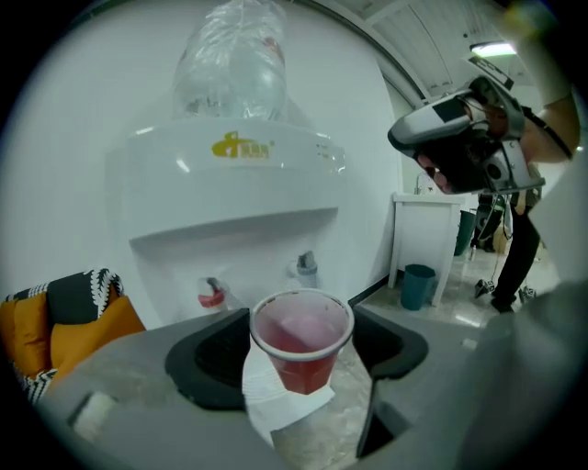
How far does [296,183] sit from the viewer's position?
21.58 inches

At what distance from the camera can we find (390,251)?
101.0 cm

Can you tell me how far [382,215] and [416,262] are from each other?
45.7 centimetres

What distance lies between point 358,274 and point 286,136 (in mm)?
862

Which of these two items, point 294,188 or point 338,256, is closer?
point 294,188

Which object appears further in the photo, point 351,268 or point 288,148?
point 351,268

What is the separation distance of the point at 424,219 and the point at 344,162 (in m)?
0.695

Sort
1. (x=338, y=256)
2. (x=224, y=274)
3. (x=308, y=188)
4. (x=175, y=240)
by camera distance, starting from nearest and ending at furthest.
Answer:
(x=175, y=240) → (x=224, y=274) → (x=308, y=188) → (x=338, y=256)

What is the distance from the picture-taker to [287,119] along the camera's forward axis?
485mm

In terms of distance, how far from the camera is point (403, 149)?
0.378ft

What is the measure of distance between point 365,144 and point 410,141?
2.788ft

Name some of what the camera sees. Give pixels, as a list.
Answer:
- cup (302,344)

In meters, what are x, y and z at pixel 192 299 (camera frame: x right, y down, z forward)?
(-0.420, 0.254, 0.457)

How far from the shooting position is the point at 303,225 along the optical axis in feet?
1.968

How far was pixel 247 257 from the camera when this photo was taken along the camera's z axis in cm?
51.9

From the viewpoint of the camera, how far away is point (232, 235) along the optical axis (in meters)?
0.483

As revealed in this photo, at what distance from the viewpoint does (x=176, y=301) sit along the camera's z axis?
42.8cm

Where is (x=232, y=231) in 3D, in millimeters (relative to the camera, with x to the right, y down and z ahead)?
(-231, -20, 481)
